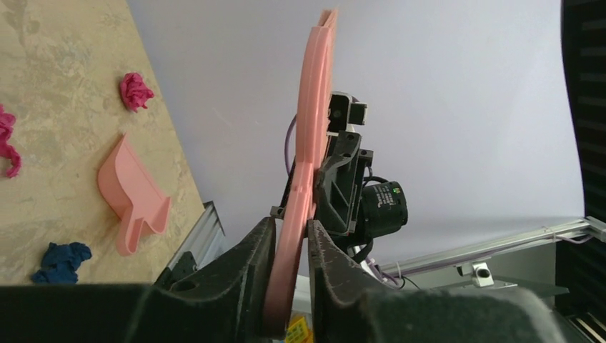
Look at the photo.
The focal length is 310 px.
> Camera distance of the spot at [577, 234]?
Roughly 78.1 centimeters from the viewpoint.
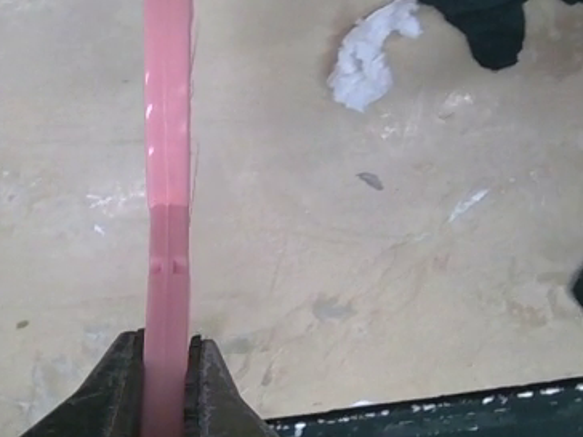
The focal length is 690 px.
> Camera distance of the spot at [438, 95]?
Roughly 34.1 centimeters from the viewpoint.
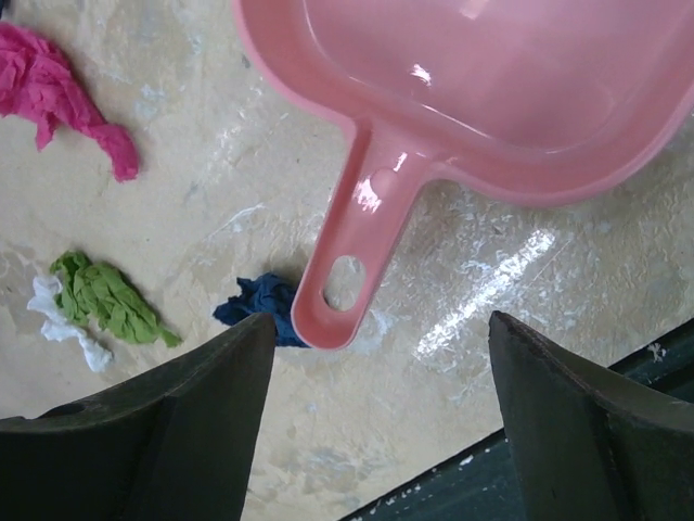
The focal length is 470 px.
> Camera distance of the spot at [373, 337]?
Roughly 23.1 centimeters from the viewpoint.
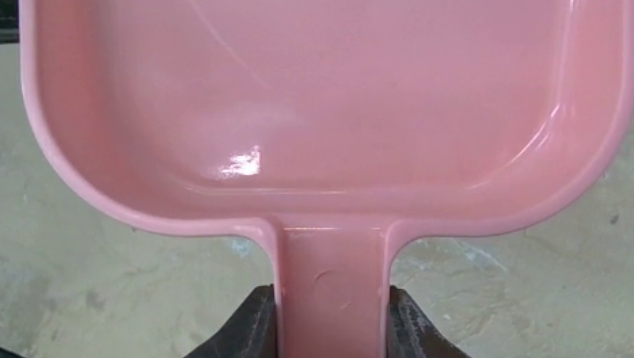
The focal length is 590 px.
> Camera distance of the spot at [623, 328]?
Roughly 28.6 centimeters from the viewpoint.
